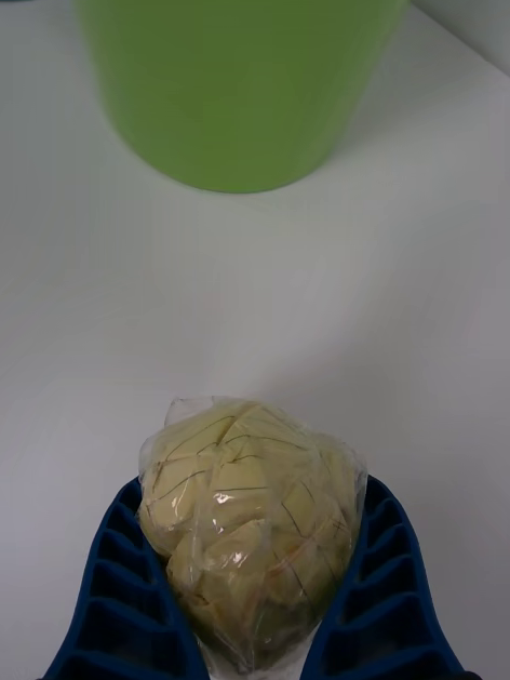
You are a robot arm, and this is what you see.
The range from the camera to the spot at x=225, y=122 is 18.4 centimetres.
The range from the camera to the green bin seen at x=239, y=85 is 16.4 centimetres.
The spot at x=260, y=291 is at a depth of 22.6 centimetres.
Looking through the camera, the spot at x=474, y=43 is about 29.7 centimetres away.
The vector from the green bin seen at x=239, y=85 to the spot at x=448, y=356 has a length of 17.1 centimetres.
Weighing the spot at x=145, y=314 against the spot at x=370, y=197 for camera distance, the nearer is the spot at x=145, y=314.
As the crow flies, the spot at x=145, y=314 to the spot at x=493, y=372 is 19.1 centimetres.
